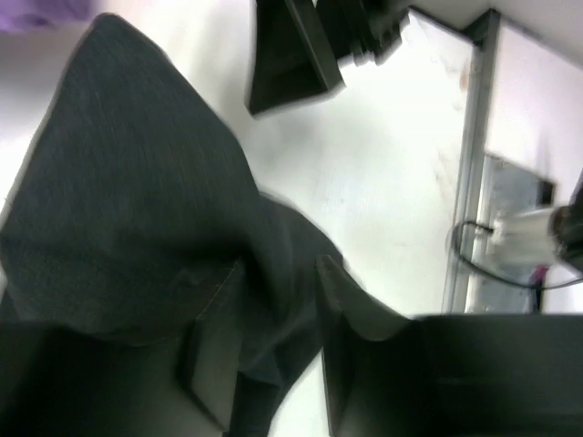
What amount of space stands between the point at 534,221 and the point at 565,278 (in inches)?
5.51

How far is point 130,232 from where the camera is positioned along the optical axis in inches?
5.94

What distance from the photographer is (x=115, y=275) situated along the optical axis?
0.151 m

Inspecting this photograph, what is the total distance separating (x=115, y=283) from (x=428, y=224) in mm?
350

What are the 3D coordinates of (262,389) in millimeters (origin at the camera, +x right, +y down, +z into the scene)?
(-26, 136, 288)

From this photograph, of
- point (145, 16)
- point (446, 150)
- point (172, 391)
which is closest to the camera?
point (172, 391)

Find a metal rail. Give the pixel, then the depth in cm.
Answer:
(465, 182), 43.6 cm

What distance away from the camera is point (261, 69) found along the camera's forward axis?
0.212 metres

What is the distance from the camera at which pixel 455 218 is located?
0.424 m

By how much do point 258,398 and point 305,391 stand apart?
68 millimetres

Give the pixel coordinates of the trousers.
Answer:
(138, 209)

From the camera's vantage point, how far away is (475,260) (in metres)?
0.417

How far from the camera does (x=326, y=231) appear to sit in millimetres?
369

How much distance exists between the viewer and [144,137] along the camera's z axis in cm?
14.7

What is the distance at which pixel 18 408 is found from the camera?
32mm

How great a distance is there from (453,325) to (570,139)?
0.617m

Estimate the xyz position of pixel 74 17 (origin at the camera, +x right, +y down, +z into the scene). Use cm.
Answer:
(-15.2, -14.0, 24.2)

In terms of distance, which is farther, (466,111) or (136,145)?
(466,111)

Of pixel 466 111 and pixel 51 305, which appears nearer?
pixel 51 305
